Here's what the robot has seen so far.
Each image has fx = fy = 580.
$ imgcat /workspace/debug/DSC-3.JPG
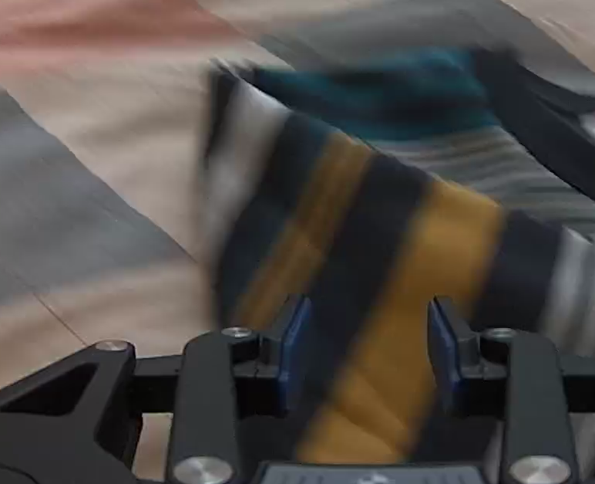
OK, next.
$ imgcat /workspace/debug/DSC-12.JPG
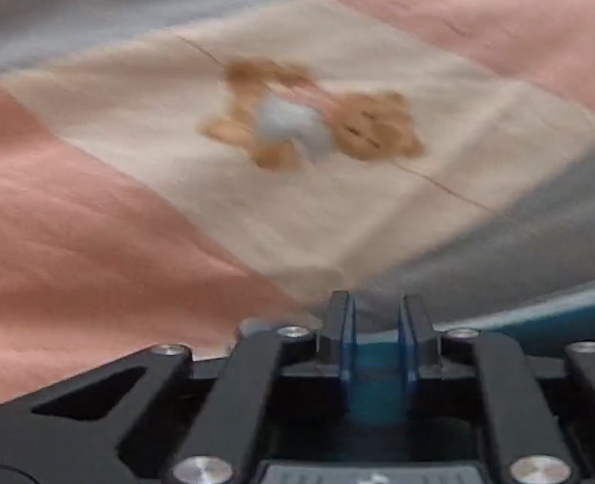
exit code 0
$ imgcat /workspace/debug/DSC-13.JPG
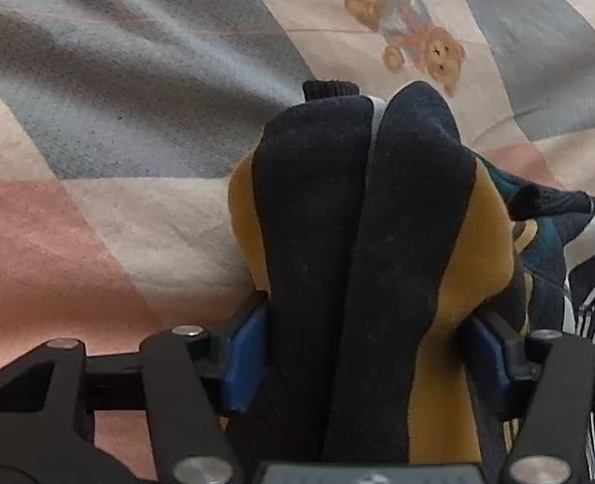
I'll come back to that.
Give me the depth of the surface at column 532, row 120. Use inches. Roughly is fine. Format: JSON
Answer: {"estimate_in": 13}
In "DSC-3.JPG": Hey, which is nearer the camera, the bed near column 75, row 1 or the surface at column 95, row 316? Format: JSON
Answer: {"estimate": "surface at column 95, row 316"}
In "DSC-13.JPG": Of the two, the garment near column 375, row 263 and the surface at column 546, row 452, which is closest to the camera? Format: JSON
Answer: {"estimate": "surface at column 546, row 452"}
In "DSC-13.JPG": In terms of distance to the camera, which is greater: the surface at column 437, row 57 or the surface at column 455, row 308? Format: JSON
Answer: {"estimate": "surface at column 437, row 57"}
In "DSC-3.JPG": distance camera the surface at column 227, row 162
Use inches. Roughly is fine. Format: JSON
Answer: {"estimate_in": 9}
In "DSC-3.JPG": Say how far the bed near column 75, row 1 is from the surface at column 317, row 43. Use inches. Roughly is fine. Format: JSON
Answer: {"estimate_in": 6}
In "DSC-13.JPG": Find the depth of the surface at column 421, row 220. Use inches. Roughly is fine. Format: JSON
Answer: {"estimate_in": 5}
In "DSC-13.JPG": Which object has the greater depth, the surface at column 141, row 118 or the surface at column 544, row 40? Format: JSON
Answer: {"estimate": "surface at column 544, row 40"}
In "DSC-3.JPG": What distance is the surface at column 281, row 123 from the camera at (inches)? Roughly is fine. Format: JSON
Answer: {"estimate_in": 9}
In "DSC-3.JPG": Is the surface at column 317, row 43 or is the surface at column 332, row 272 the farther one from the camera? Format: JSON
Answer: {"estimate": "surface at column 317, row 43"}
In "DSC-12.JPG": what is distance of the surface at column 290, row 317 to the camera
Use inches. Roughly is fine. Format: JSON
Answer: {"estimate_in": 6}
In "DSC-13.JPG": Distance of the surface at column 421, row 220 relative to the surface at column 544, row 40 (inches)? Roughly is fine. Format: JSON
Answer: {"estimate_in": 11}
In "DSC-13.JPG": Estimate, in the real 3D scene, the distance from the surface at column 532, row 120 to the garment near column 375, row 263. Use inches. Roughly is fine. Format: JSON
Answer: {"estimate_in": 10}
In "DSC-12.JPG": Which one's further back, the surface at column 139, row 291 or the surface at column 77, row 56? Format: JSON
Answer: {"estimate": "surface at column 77, row 56"}
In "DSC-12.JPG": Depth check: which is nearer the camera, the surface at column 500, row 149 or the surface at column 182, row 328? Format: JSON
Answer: {"estimate": "surface at column 182, row 328"}
